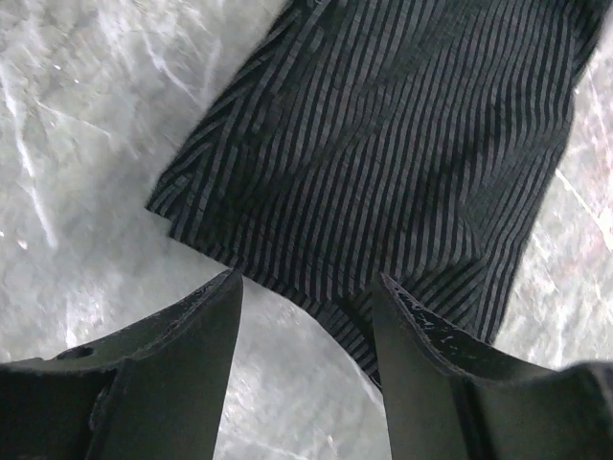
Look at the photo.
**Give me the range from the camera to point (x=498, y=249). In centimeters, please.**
Close to 20.9 centimeters.

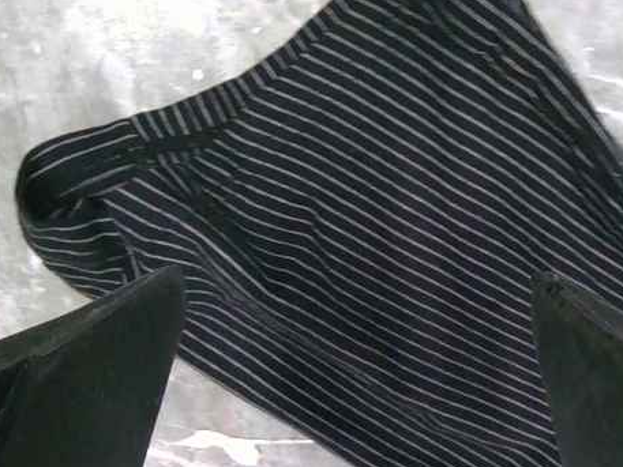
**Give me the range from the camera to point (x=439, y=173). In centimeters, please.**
Close to 20.8 centimeters.

